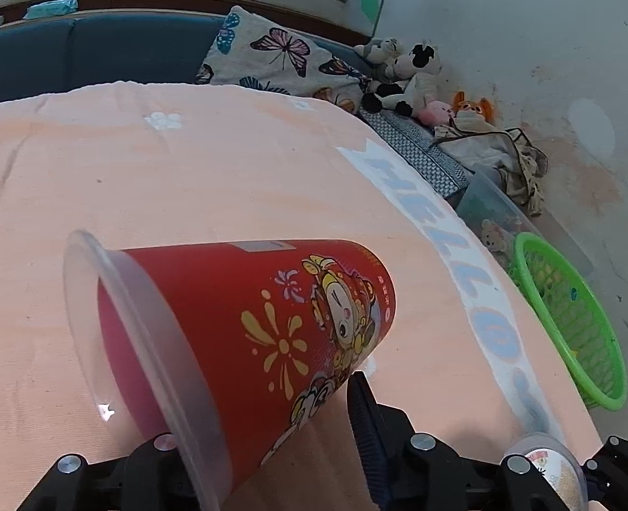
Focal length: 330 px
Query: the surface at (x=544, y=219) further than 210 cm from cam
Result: no
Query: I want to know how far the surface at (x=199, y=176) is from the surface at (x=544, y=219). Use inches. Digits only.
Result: 41.8
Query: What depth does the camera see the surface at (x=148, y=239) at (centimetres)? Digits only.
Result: 17.2
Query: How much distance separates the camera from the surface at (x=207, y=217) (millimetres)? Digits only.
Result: 204
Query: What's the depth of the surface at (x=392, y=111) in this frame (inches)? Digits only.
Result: 46.3
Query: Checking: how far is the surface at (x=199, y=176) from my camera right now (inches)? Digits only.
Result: 9.2
